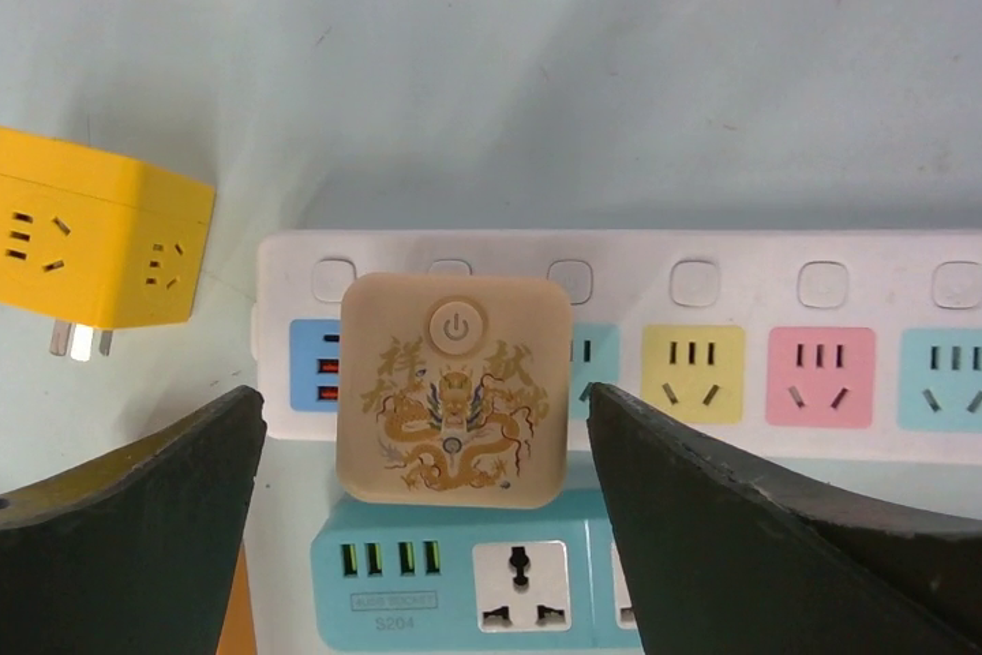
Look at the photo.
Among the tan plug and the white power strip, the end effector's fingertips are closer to the tan plug.
